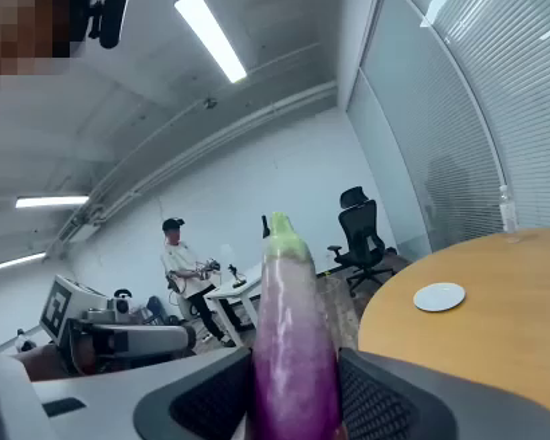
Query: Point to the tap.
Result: tap not visible
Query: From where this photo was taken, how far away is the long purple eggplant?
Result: about 6 cm
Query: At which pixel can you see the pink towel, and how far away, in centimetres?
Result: no pink towel in view
